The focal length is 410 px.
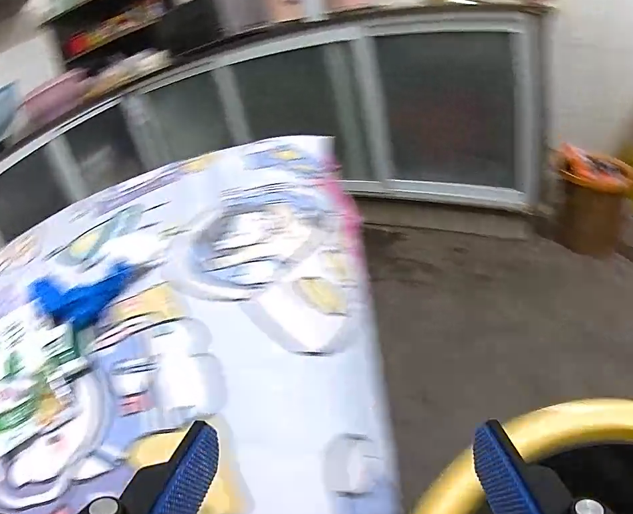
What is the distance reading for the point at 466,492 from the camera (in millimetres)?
208

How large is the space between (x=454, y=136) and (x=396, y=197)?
0.298 metres

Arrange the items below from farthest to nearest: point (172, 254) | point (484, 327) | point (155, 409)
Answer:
point (484, 327) → point (172, 254) → point (155, 409)

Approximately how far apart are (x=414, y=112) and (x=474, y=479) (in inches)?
44.75

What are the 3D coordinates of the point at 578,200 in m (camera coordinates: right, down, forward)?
(0.751, -0.190, 1.014)

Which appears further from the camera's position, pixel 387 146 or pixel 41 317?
pixel 387 146

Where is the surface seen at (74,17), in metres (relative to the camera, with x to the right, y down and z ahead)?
(-1.456, -1.497, 1.837)

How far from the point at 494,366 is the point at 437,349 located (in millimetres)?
145

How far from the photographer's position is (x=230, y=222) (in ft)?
1.505

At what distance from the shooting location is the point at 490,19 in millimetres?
874

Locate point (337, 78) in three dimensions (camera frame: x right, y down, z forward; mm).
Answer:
(56, -569, 1216)

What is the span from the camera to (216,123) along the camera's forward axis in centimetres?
159.8

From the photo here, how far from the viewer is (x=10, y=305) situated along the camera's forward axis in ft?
1.512

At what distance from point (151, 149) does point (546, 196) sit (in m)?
1.714

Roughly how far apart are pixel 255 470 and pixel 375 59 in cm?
118.0

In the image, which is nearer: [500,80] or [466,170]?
[500,80]

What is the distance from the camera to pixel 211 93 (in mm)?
1512

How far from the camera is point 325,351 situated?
0.971 feet

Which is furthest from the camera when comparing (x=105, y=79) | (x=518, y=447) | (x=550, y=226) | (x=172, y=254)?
(x=105, y=79)

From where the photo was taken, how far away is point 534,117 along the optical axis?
3.147 ft

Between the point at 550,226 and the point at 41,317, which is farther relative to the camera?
the point at 550,226

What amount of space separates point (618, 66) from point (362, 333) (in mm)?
1542

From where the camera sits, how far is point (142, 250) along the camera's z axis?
0.470m
